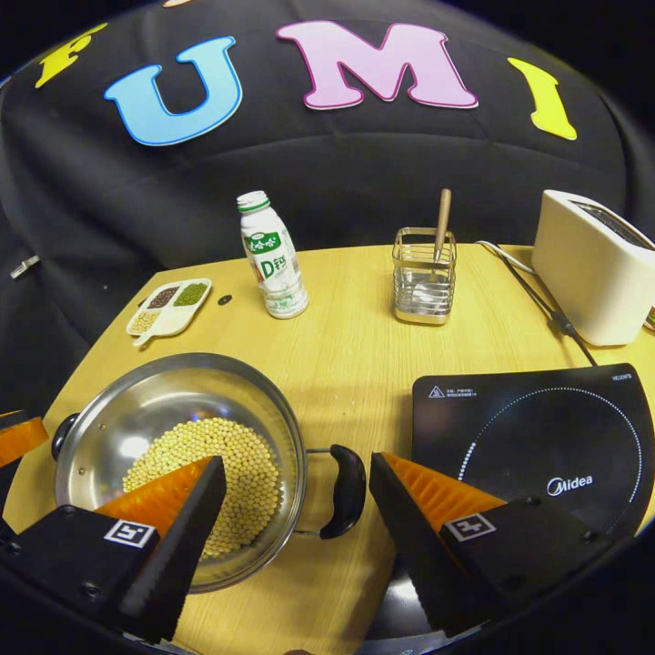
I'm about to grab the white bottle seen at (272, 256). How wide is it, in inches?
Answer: Looks like 2.4 in.
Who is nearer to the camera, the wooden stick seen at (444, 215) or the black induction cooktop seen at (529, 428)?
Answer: The black induction cooktop, I think.
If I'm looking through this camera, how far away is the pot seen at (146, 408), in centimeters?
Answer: Close to 30.1 cm.
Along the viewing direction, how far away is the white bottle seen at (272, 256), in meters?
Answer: It's 0.360 m away.
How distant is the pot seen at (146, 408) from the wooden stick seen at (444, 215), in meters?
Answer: roughly 0.476 m
